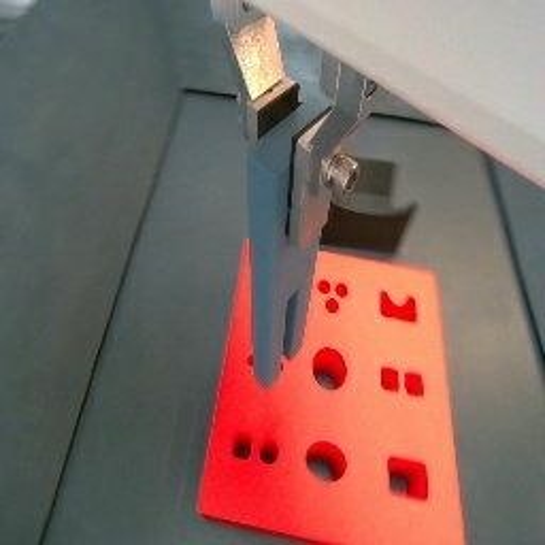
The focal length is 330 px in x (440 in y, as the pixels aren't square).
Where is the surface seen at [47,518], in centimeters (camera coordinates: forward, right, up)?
(31.7, -21.0, -17.6)

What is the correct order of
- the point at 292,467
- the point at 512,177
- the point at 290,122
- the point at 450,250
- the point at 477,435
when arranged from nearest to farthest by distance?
the point at 290,122, the point at 292,467, the point at 477,435, the point at 450,250, the point at 512,177

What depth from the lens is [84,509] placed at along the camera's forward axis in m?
0.322

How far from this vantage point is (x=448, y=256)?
466mm

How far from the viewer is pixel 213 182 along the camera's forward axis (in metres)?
0.511

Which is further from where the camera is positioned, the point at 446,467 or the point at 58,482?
the point at 58,482

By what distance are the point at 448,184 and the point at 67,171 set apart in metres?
0.542

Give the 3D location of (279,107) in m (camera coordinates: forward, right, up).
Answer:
(0.126, 0.005, 0.048)

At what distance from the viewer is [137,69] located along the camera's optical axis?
0.511 m

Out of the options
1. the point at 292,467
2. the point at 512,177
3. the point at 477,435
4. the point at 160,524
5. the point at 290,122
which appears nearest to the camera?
the point at 290,122

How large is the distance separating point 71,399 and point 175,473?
0.414ft

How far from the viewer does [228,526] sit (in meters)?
0.321

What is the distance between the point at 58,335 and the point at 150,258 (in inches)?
5.24

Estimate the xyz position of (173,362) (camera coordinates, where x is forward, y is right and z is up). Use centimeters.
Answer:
(38.8, -10.8, -7.7)

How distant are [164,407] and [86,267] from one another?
0.156 m

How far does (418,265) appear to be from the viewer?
0.458 m

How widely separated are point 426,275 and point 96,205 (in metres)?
0.410

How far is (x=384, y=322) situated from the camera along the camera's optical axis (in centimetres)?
36.5

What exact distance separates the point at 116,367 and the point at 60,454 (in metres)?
0.083

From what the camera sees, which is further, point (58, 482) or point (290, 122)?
point (58, 482)

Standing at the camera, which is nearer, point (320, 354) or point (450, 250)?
point (320, 354)

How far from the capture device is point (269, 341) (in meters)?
0.190

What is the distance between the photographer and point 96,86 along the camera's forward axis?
0.437 metres
